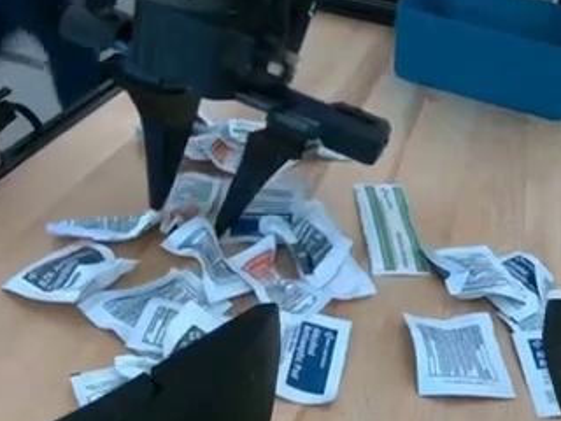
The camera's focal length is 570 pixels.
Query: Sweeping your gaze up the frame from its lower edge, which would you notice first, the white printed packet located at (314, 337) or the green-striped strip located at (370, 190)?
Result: The white printed packet.
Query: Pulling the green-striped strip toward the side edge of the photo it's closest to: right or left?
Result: Right.
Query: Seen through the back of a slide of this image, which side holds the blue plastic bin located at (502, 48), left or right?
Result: Left.
